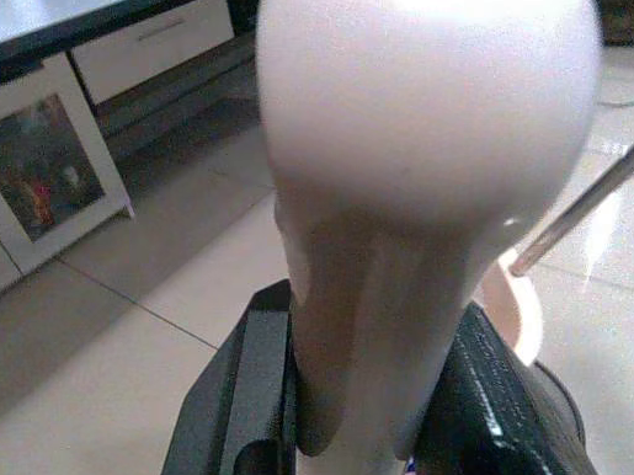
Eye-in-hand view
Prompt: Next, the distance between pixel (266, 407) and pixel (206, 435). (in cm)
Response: Roughly 0.8 centimeters in a straight line.

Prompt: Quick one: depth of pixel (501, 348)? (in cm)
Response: Estimated at 6.8 centimeters.

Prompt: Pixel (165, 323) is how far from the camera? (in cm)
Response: Its depth is about 101.7 centimeters.

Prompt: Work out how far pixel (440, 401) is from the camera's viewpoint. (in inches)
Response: Roughly 2.6 inches from the viewpoint.

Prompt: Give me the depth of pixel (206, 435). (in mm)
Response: Somewhere near 60 millimeters.

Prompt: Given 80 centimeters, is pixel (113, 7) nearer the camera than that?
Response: Yes

